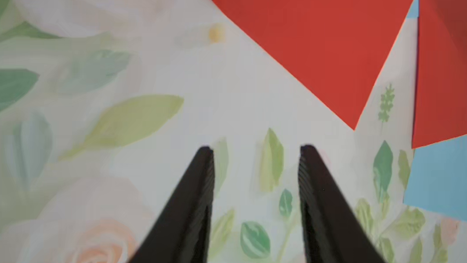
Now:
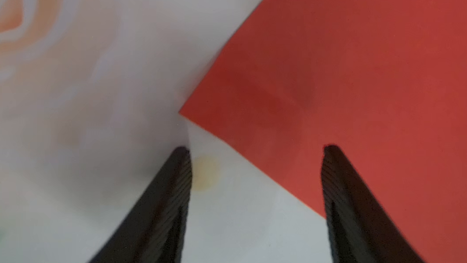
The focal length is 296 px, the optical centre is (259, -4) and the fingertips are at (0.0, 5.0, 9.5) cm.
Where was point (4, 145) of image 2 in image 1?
[134, 10]
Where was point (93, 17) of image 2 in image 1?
out of view
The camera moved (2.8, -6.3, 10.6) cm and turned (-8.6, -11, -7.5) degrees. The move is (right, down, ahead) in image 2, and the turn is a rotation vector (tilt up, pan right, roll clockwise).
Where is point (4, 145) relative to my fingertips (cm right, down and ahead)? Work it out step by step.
In image 1: (134, 10)
Lens distortion: small
Corrected for the turn = (134, 10) rotated by (8.6, 11, 7.5) degrees = (198, -46)
Shift in x = 198 − 4 = 194 px
Pixels from centre = 198 − 259 = -61 px
Depth = (focal length × move right − pixels from centre × move ahead) ÷ shift = (296 × 2.8 − (-61) × 10.6) ÷ 194 = (828.8 − (-646.6)) ÷ 194 = 1475.4 ÷ 194 = 7.6 cm
Right of the camera ≈ -6.6 cm
Down from the camera ≈ 3.6 cm
Offset = (right, down, depth) − fingertips = (-6.6, 3.6, 7.6) − (0.0, 5.0, 9.5) = (-6.6, -1.4, -1.9) cm
Would closing now pinch that exact spot? no
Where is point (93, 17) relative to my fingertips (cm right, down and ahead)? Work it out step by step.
In image 1: out of view, so can't triangulate
Depth by eye ≈ 7.9 cm
Right of the camera = (x − centre x) × depth ÷ focal length = (93 − 259) × 7.9 ÷ 296 = -4.4 cm
Down from the camera = (y − centre y) × depth ÷ focal length = (17 − (-4)) × 7.9 ÷ 296 = 0.6 cm
Offset = (right, down, depth) − fingertips = (-4.4, 0.6, 7.9) − (0.0, 5.0, 9.5) = (-4.4, -4.4, -1.6) cm
Would closing now pinch that exact spot? no
